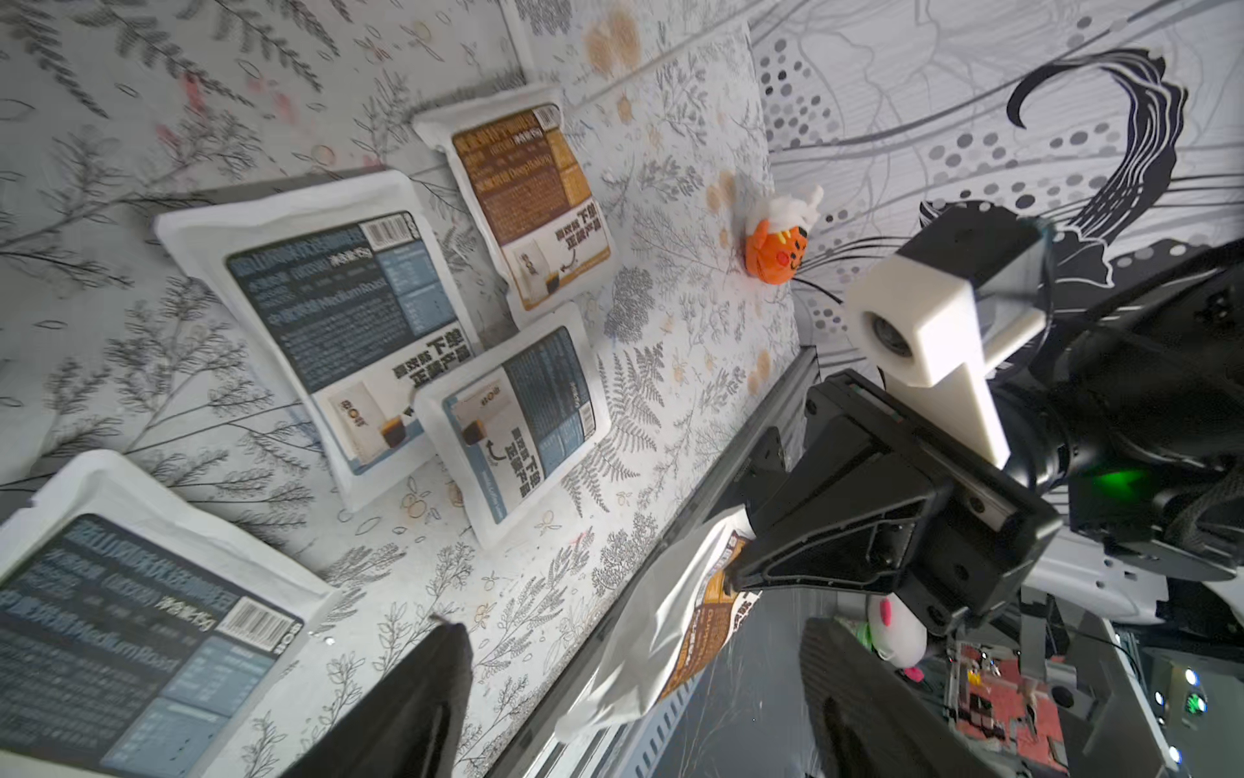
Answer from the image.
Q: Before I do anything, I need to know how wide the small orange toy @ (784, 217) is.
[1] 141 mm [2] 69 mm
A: 2
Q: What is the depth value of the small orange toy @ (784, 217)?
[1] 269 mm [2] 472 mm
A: 2
